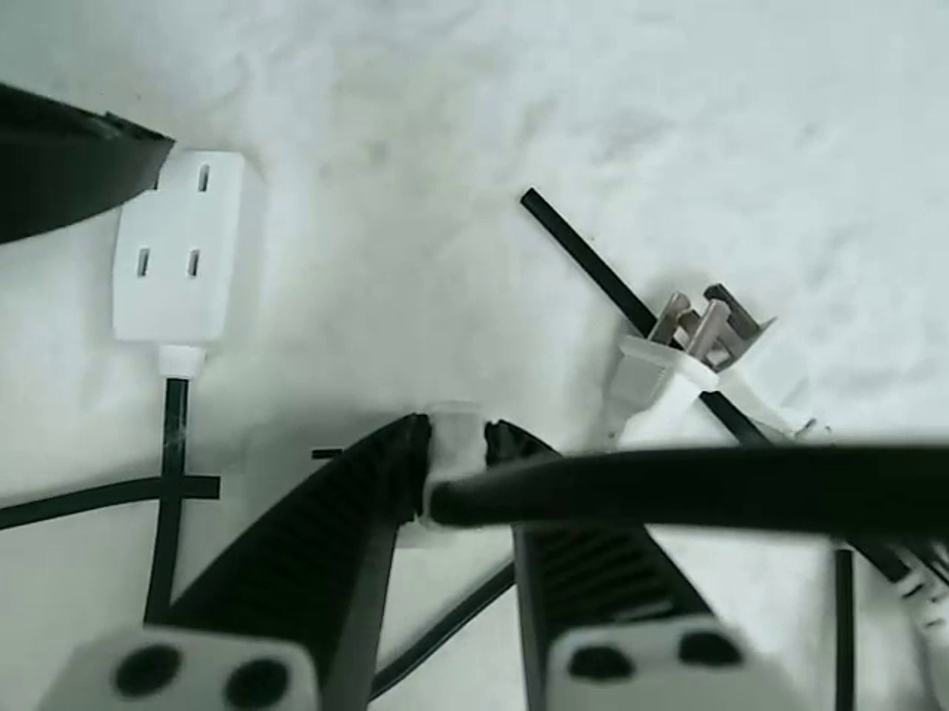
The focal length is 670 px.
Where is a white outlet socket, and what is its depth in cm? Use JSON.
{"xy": [177, 246], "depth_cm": 16.1}
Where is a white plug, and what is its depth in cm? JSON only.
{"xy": [452, 440], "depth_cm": 13.0}
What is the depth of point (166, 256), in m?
0.16
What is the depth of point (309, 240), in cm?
17.5
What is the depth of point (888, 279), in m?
0.18
